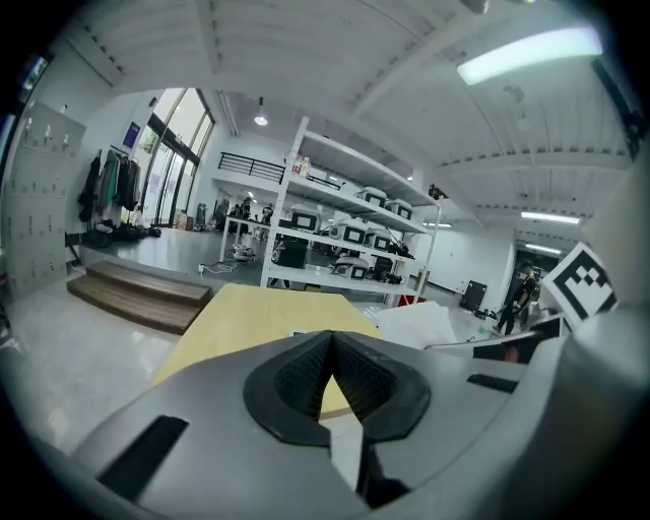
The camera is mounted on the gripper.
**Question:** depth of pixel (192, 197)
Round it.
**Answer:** approximately 4.40 m

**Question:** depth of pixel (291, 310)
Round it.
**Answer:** approximately 0.55 m

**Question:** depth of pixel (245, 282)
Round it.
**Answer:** approximately 1.69 m

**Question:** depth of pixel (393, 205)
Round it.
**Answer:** approximately 1.63 m

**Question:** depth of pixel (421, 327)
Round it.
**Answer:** approximately 0.15 m

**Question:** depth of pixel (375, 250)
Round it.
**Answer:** approximately 1.47 m

